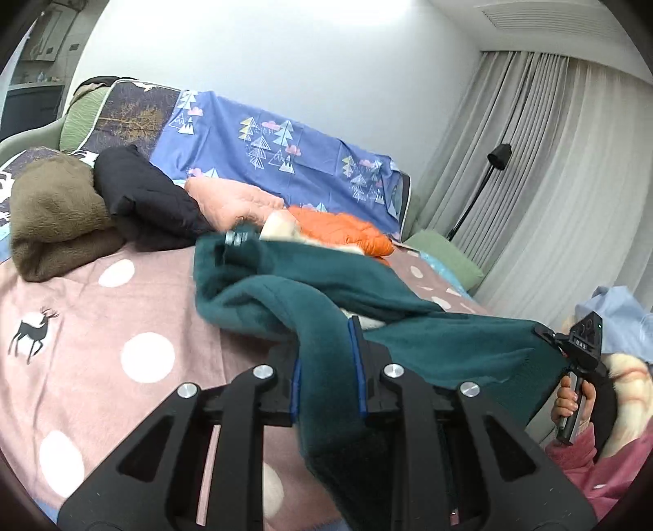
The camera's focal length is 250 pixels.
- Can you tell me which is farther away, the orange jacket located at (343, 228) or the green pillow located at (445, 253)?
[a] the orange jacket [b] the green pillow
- b
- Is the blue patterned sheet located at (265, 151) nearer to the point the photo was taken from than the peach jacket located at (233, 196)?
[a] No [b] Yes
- a
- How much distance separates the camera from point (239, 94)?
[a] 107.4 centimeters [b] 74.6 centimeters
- a
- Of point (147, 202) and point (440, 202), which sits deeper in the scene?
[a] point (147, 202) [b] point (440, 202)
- b
